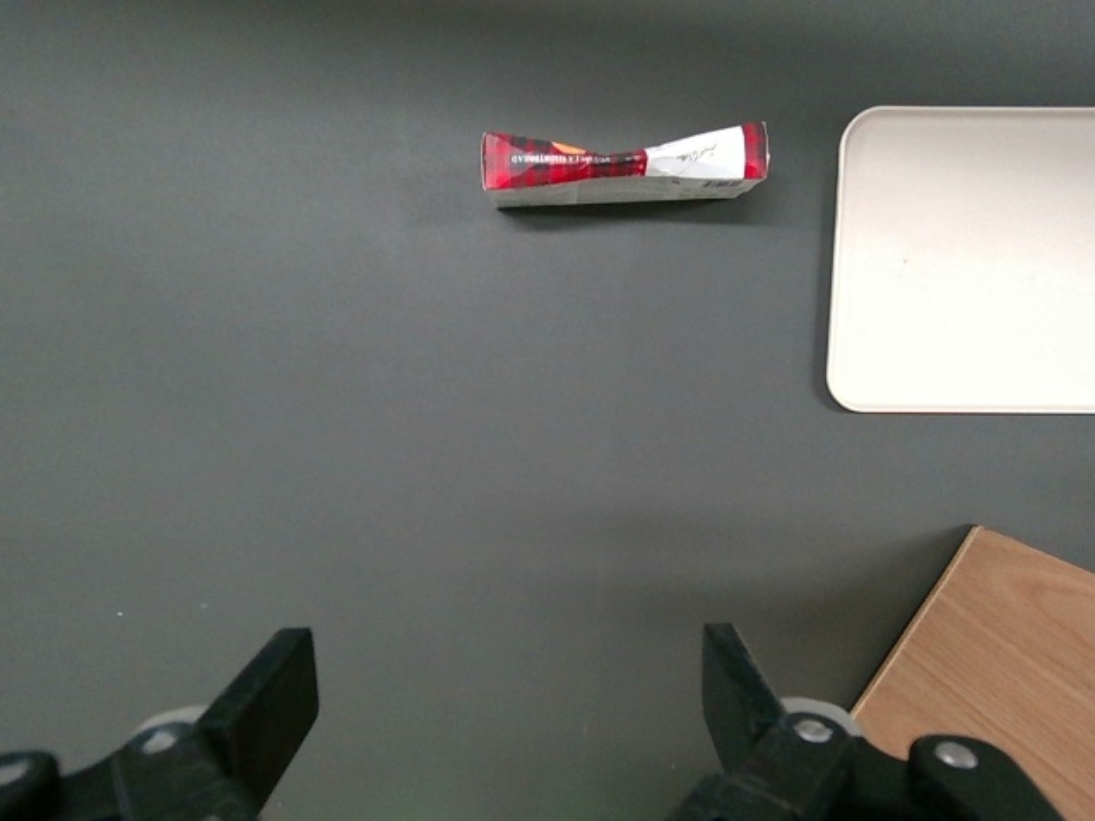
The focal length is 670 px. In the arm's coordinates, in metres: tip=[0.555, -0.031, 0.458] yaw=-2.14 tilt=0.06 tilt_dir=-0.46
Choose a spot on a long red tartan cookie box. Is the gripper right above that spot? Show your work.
Long red tartan cookie box: pixel (716, 163)
Spot straight below the gripper: (540, 422)
Offset right in the image ~ 0.134 m
Offset up in the image ~ 0.203 m
Image right, in the arm's axes = (cos(yaw), sin(yaw)) = (cos(-2.14), sin(-2.14)) = (-0.539, -0.842)
Image up, in the arm's axes = (-sin(yaw), cos(yaw)) = (0.842, -0.539)
Move = offset right * image right + offset up * image up = 0.134 * (-0.539, -0.842) + 0.203 * (0.842, -0.539) = (0.099, -0.222) m
Goal = tip + move = (0.555, -0.031) + (0.099, -0.222) = (0.654, -0.253) m
Distance to move = sqrt(0.099**2 + (-0.222)**2) = 0.243 m
Lined up (within 0.02 m)? 0.243 >= 0.02, so no
